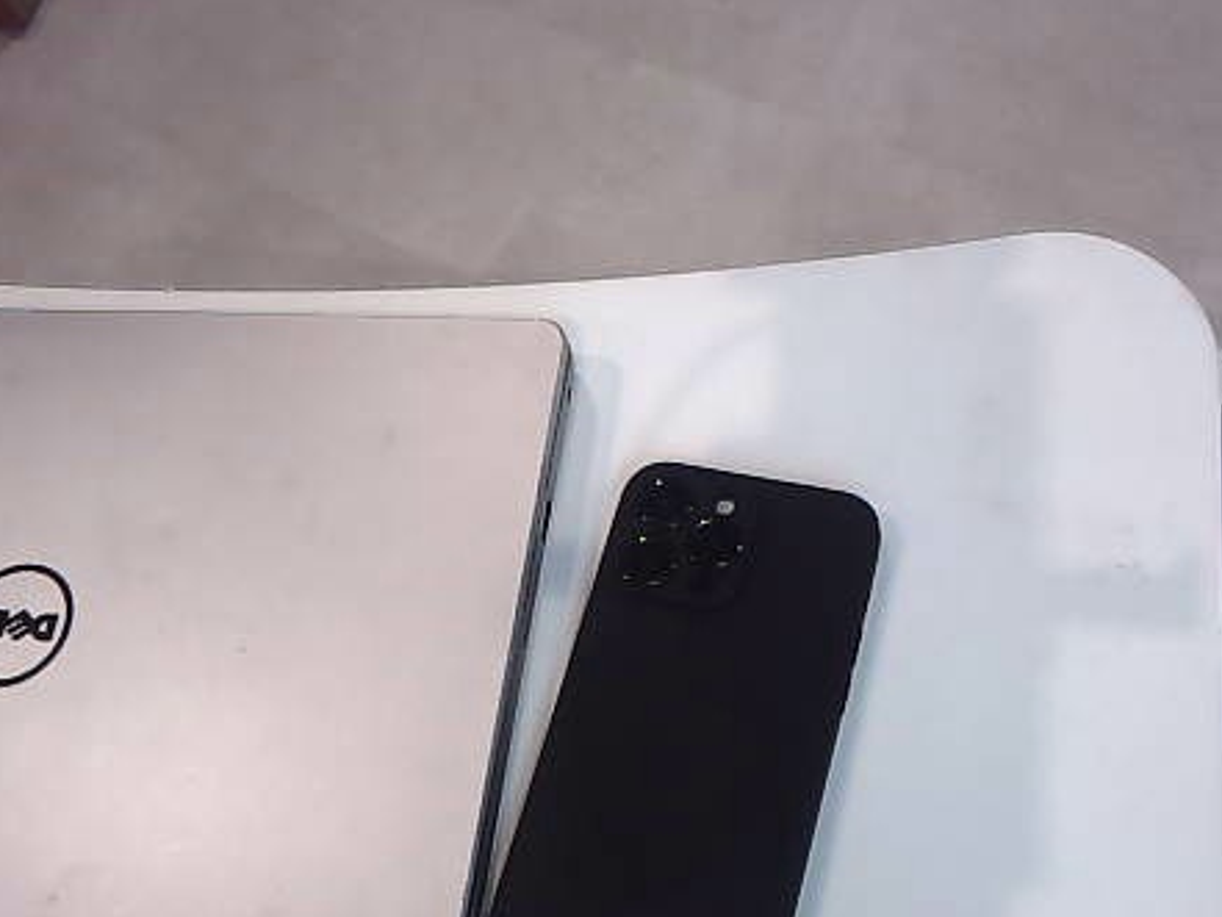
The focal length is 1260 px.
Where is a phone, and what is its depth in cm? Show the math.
Pixel: (688, 746)
Endpoints: (552, 720), (823, 790)
Span in the image = sqrt((823 - 552)^2 + (790 - 720)^2) = 280 px
Real span: about 7.9 cm
Distance = focal length * real span / span in the image = 1260 * 7.9 / 280 = 35.5 cm
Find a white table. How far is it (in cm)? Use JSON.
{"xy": [1021, 735], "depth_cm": 34.9}
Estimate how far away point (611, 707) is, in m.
0.36
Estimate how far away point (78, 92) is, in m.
1.51
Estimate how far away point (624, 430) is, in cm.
40.7
